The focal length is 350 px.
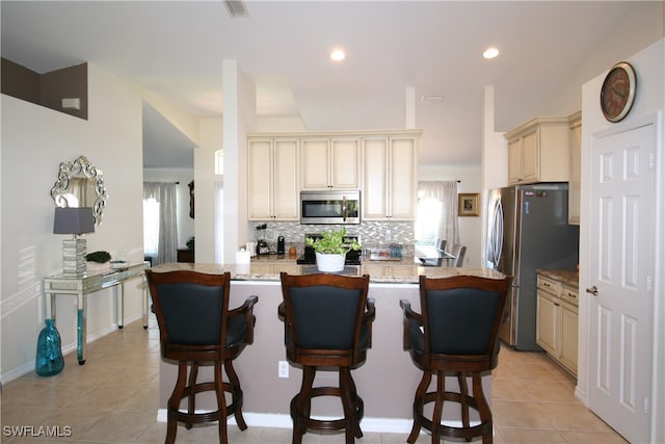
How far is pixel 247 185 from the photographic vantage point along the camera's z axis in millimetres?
4559

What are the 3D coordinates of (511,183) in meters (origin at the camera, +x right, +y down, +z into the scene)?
(2.20, -0.47, 4.25)

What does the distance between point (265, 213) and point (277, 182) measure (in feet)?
1.49

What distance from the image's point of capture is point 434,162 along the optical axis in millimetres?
7895

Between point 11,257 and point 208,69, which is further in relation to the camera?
point 208,69

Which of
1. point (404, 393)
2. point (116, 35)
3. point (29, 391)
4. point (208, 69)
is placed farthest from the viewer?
point (208, 69)

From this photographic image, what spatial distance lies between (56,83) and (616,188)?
5.54 meters

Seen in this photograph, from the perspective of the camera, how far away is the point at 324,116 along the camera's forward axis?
5512 mm

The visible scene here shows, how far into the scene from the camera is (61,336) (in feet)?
11.8

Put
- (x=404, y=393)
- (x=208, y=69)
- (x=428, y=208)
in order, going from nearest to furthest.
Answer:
(x=404, y=393), (x=208, y=69), (x=428, y=208)

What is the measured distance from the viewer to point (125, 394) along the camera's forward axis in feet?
9.29

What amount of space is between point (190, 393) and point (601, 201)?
308 cm

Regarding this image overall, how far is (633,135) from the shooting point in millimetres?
2201

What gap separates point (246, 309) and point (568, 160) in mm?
3502

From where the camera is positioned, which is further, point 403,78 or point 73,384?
point 403,78

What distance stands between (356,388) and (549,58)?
3999 millimetres

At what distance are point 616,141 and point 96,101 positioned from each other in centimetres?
503

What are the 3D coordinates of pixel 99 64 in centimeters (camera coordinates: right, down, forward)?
(-268, -181, 398)

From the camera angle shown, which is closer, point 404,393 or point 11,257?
point 404,393

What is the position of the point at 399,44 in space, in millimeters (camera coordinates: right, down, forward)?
(685, -1815, 3535)

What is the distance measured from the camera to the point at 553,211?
3582 mm

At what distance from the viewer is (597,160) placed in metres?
2.53

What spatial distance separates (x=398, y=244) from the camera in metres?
4.81
